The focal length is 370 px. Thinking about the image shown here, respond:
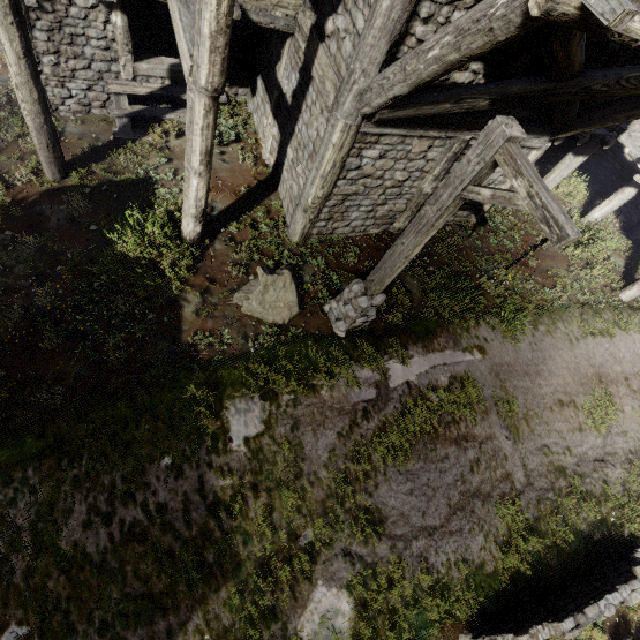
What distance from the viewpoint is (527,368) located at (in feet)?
26.9

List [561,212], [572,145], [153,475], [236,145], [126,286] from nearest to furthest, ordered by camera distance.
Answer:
[561,212] < [153,475] < [126,286] < [236,145] < [572,145]

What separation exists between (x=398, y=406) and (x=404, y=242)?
323cm

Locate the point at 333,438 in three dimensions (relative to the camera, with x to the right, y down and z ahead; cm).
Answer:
(25, 211, 663)

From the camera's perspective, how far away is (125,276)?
7108 mm

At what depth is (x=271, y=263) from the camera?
8122 millimetres

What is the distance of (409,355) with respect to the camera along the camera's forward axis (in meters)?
7.67

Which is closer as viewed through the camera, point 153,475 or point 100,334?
point 153,475

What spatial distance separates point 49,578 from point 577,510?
8.69 meters

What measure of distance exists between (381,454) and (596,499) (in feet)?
15.0

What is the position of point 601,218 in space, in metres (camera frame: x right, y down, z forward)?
(8.46, -3.05, 10.80)

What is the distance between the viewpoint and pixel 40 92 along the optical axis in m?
6.69

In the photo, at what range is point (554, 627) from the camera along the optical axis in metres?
5.54

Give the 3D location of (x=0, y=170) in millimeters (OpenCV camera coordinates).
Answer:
(-7077, -3335, 8276)

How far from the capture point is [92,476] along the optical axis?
574 centimetres

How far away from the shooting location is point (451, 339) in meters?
8.11

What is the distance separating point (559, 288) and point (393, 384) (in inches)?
237

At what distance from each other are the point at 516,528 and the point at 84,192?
35.6ft

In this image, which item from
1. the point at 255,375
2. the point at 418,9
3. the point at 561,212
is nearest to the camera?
the point at 561,212

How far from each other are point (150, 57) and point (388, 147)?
666 cm

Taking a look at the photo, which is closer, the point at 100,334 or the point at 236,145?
the point at 100,334

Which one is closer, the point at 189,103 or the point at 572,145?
the point at 189,103

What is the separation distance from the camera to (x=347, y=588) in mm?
5719
